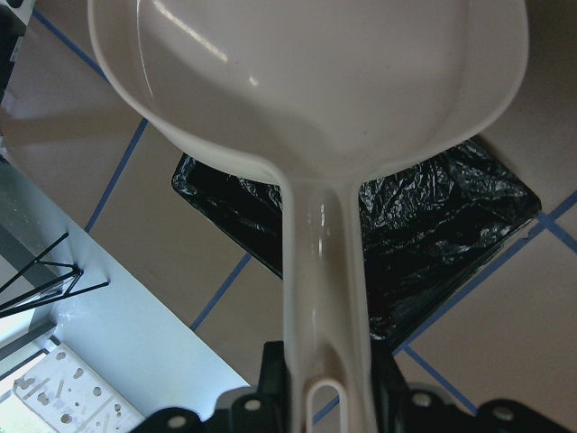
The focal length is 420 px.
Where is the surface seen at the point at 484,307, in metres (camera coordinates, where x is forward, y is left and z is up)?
(0.515, -0.239, -0.110)

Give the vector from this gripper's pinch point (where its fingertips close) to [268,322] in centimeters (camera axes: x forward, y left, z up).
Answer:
(46.5, 4.6, -9.9)

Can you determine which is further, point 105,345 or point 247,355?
point 105,345

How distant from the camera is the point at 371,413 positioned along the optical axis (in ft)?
0.43

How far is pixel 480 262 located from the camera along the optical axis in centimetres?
41.1

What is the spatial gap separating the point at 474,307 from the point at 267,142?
413mm

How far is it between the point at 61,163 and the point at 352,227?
25.83 inches

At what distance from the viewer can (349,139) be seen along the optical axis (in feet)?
0.72

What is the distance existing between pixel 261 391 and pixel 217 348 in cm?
58.4

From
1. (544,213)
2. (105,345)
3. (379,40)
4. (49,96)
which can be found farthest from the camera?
(105,345)

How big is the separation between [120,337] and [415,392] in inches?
76.26

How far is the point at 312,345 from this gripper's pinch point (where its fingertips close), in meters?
0.03

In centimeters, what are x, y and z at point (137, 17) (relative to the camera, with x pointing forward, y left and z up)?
(20.9, 7.7, 10.0)

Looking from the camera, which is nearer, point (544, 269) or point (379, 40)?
point (379, 40)

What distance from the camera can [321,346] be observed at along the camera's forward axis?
0.14 meters

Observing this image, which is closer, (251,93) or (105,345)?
(251,93)

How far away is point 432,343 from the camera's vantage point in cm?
55.1

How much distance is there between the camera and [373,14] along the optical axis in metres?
0.22

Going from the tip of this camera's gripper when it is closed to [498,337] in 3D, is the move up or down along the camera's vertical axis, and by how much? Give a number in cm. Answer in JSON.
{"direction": "down", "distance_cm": 9.2}

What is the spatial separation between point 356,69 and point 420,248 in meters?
0.27

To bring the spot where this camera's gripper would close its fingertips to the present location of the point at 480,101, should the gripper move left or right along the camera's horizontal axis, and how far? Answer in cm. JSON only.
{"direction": "right", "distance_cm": 8.1}

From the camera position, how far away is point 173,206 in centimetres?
62.2

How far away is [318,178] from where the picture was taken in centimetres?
15.6

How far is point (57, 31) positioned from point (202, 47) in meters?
0.52

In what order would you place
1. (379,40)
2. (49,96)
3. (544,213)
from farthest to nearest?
(49,96) → (544,213) → (379,40)

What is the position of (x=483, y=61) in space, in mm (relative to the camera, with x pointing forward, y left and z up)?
(212, -98, 79)

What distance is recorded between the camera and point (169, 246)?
64.6 cm
